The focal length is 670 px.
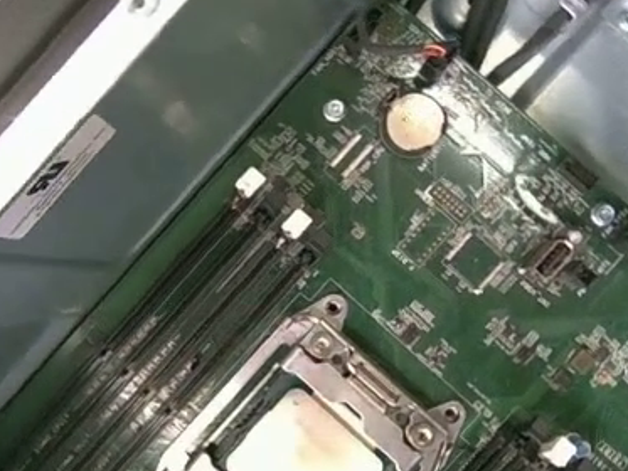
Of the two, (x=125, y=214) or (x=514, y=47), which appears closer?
(x=125, y=214)

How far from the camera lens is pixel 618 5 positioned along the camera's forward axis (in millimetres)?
258

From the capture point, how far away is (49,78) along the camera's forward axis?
0.087 m

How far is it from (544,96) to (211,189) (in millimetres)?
129

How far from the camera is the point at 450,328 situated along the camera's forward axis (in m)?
0.237

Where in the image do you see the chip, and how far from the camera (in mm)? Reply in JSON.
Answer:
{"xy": [305, 456], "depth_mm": 224}

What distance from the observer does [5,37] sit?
8.6 centimetres

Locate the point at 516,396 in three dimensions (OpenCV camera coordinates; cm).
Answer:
(7.1, 5.7, 23.7)

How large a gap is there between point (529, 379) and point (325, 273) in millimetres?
81

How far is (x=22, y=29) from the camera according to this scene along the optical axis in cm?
8.7

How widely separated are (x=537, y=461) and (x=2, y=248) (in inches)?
7.16

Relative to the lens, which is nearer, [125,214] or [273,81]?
[125,214]

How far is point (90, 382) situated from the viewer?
0.751 feet

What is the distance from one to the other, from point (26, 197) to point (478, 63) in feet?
0.608

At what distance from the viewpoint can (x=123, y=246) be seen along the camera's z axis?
212mm

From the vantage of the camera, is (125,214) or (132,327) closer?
(125,214)

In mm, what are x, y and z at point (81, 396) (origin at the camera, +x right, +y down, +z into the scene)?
(-82, 57, 229)

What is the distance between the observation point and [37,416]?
0.227 meters
